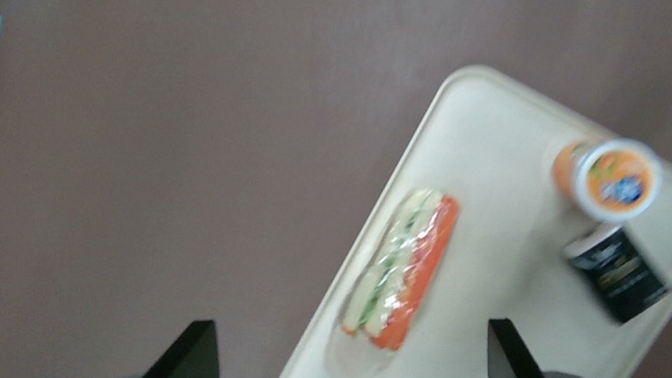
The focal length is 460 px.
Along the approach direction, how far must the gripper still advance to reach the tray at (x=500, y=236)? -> 24.9 cm
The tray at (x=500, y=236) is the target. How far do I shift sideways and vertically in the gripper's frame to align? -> 11.0 cm to the right, then 4.1 cm down
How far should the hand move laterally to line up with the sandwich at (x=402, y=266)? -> 2.2 cm to the right
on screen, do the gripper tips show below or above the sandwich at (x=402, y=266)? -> below
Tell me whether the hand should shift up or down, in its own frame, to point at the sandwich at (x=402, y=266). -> down
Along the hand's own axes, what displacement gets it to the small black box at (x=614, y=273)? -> 19.1 cm to the right, then 5.9 cm down, then 20.5 cm forward
